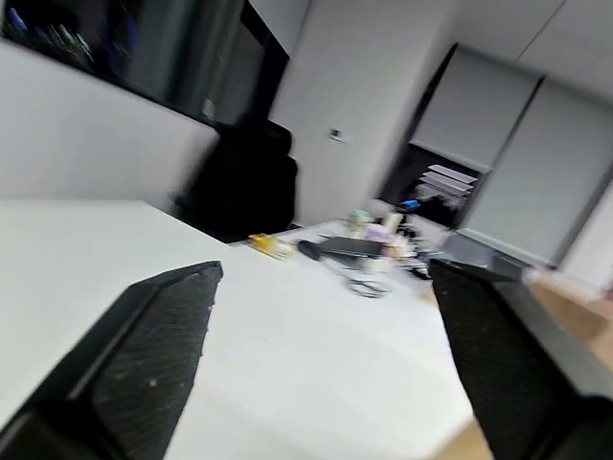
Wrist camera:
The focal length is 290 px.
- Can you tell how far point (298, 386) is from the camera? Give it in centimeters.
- I'd estimate 34.5 cm.
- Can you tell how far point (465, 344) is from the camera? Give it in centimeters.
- I'd estimate 7.3 cm.
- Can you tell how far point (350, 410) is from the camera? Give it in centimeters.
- I'd estimate 34.1 cm.
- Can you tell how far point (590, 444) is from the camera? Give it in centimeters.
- I'd estimate 4.3 cm.
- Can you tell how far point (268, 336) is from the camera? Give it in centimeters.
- I'd estimate 41.2 cm.
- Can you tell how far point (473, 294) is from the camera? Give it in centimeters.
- I'd estimate 7.1 cm.
